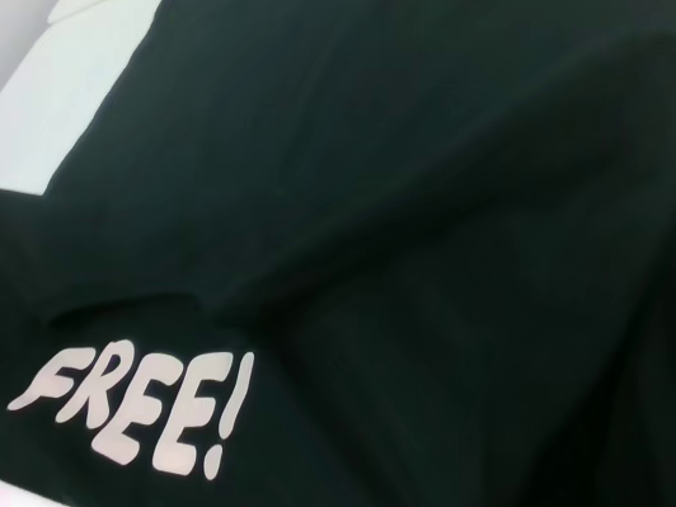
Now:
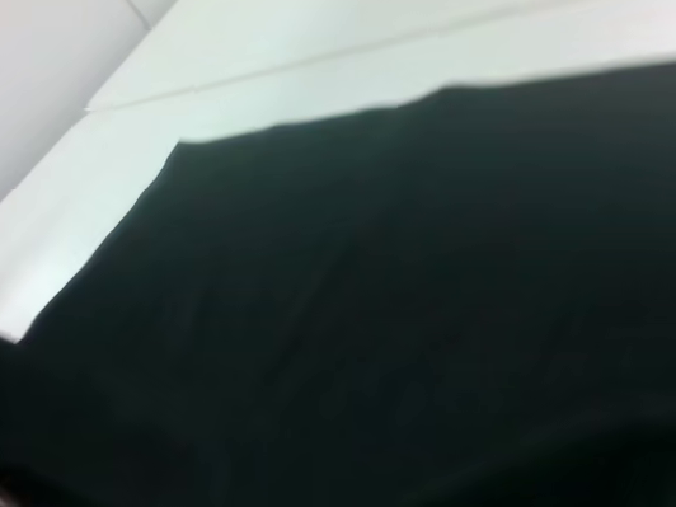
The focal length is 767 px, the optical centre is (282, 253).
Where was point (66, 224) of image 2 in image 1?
[42, 131]
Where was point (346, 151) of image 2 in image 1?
[312, 6]
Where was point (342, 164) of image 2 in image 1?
[309, 19]
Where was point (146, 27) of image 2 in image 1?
out of view
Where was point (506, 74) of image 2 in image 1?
out of view
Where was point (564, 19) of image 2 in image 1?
out of view
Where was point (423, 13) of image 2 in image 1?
out of view
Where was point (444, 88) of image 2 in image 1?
out of view
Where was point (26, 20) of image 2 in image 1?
out of view
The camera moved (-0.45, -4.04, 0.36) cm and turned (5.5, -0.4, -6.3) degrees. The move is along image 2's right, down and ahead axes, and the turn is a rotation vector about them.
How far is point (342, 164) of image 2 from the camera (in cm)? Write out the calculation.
In image 1: (309, 19)
Lens distortion: small
Corrected for the turn = (309, 19) rotated by (-5.5, 0.4, 6.3) degrees = (335, 102)
Parallax in y = 102 − 164 = -62 px
Pixels from centre = 102 − 253 = -151 px
Depth = (focal length × move down − pixels from centre × move ahead) / parallax = (767 × (-4.04) − (-151) × 0.36) / (-62) = (-3098.68 − (-54.36)) / (-62) = -3044.32 / (-62) = 49.1 cm
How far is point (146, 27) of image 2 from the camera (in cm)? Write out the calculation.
In image 1: out of view, so can't triangulate
Depth by eye ≈ 108.4 cm
